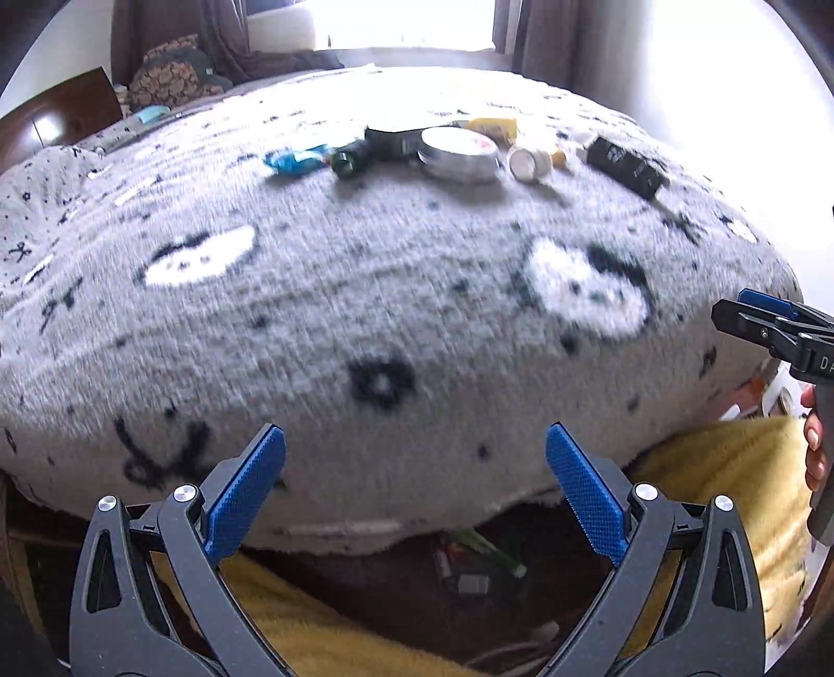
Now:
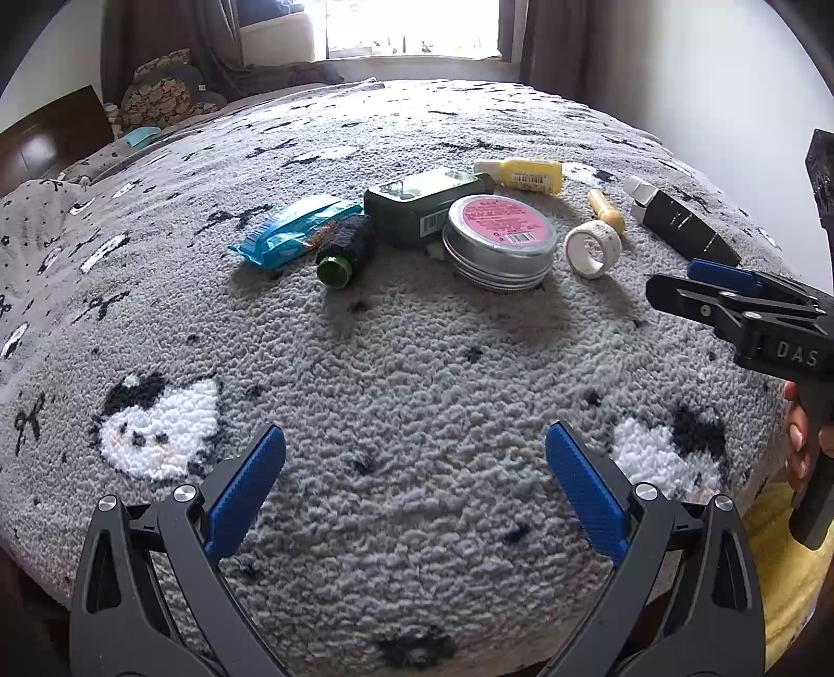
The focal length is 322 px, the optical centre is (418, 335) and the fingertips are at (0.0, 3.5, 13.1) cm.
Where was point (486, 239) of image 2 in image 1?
[447, 147]
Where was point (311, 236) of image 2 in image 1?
[325, 156]
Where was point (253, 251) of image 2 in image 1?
[284, 164]
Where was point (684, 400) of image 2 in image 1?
[600, 244]
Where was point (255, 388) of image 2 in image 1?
[283, 225]
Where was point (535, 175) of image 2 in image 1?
[495, 126]
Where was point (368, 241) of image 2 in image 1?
[367, 154]
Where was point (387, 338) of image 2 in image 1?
[377, 198]
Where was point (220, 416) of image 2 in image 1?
[255, 241]
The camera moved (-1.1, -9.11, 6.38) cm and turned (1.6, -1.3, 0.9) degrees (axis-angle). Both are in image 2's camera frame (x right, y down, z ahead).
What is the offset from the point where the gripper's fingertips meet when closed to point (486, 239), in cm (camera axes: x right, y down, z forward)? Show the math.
Same point in image 1: (447, 147)
Lens distortion: too large to triangulate
Depth by eye ≈ 15.9 cm
Right of the camera ≈ 3.5 cm
Down from the camera ≈ -4.9 cm
Offset = (right, down, depth) - fingertips = (3.5, -4.9, 15.9) - (0.0, 3.5, 13.1) = (3.5, -8.4, 2.8) cm
Between the fingers? no
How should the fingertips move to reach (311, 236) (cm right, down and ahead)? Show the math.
Same point in image 1: (325, 156)
Lens distortion: too large to triangulate
Depth by eye ≈ 19.4 cm
Right of the camera ≈ -6.9 cm
Down from the camera ≈ -6.4 cm
Offset = (right, down, depth) - fingertips = (-6.9, -6.4, 19.4) - (0.0, 3.5, 13.1) = (-6.9, -9.9, 6.3) cm
Between the fingers? no
